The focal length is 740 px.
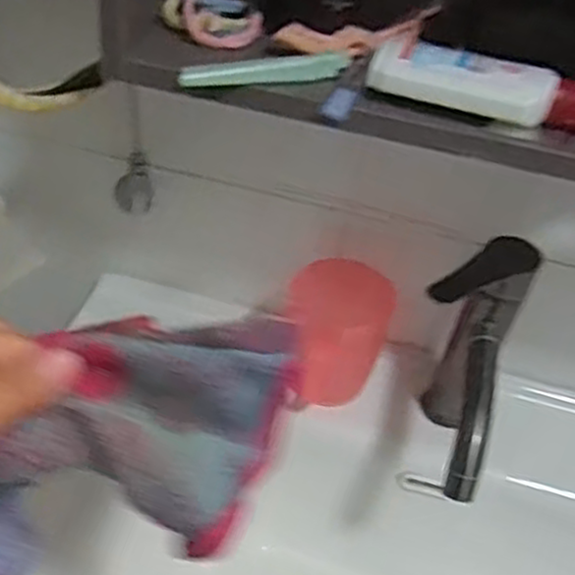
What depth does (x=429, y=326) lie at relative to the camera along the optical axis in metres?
0.665

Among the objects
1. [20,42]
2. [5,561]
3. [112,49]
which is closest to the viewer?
[5,561]

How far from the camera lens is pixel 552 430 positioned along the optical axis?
726 millimetres

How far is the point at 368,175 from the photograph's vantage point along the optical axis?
25.27 inches

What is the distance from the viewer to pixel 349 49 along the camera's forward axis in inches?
20.09

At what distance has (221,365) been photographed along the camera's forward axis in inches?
12.67

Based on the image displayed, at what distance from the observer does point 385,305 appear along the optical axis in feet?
2.066

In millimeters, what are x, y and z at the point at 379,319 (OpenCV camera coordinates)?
(76, 31, 634)

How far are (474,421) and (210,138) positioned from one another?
313 mm

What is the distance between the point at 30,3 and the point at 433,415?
0.499 meters

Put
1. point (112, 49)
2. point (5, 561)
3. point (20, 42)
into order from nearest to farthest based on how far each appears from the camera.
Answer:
point (5, 561) → point (112, 49) → point (20, 42)

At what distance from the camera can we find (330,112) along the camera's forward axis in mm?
456

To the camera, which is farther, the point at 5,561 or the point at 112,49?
the point at 112,49

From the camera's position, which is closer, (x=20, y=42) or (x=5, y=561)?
(x=5, y=561)

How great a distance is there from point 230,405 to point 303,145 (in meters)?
0.355

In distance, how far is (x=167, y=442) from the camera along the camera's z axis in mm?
288

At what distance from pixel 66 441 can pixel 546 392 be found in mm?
562

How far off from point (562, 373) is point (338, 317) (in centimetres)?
25.0

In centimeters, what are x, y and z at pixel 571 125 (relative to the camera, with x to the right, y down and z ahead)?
(16.4, -9.0, 46.7)

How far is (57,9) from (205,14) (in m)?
0.225

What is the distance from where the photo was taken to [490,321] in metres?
0.589

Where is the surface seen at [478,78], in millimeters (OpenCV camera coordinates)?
(109, -118, 467)
